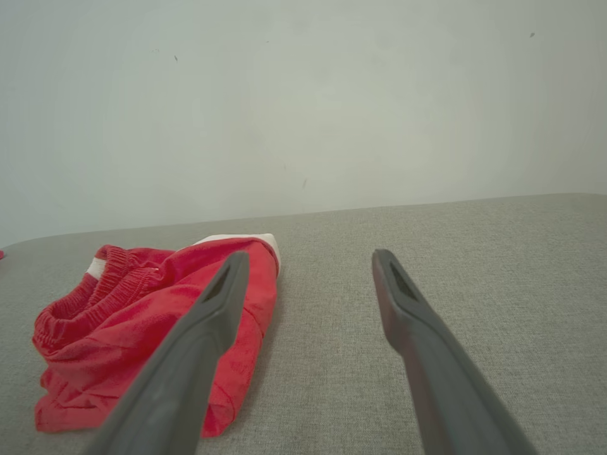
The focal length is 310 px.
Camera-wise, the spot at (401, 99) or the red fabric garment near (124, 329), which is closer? Closer: the red fabric garment near (124, 329)
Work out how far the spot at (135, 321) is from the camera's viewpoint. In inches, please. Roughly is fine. The camera is 8 in from the spot at (135, 321).
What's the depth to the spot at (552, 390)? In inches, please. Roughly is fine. Looks like 7 in.
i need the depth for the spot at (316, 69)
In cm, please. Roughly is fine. That's 51 cm.
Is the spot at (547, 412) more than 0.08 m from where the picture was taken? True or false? true
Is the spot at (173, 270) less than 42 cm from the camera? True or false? true
